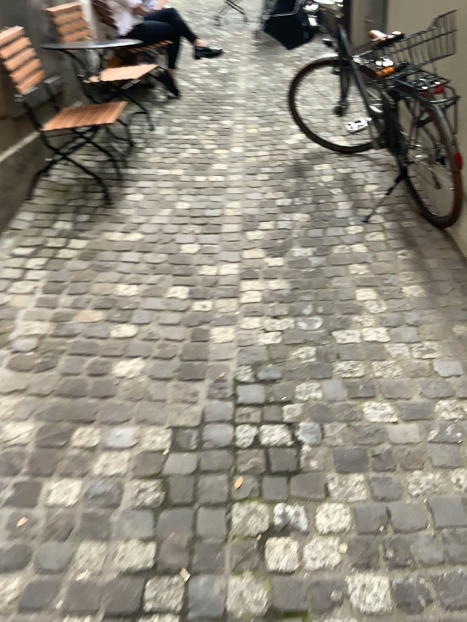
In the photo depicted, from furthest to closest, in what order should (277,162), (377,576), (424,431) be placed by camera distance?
(277,162)
(424,431)
(377,576)

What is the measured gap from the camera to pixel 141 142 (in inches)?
176

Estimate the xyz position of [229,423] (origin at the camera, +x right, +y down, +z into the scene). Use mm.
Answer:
(-12, 358, 2052)

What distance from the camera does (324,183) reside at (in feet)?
12.2

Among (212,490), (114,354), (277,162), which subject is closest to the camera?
(212,490)

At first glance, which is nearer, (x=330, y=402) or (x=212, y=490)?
(x=212, y=490)

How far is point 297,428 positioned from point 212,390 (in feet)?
1.14

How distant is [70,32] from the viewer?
4319 mm

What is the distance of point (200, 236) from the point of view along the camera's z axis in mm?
3199

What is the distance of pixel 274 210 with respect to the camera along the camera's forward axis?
3.45 m

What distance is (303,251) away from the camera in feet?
9.91

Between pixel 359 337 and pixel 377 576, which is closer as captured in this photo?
pixel 377 576

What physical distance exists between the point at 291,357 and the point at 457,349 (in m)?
0.59

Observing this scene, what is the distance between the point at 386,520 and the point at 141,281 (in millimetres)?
1551

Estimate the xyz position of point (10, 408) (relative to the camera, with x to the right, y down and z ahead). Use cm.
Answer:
(-73, 32, 210)

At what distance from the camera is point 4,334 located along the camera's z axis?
2457 mm

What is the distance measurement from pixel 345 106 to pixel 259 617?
3.06m

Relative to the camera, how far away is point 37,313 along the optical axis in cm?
258

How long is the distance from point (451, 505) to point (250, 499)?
0.54 meters

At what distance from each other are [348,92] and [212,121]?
4.64 ft

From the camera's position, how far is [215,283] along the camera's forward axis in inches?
110

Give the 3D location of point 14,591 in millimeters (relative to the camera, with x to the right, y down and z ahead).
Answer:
(-526, 670, 1552)
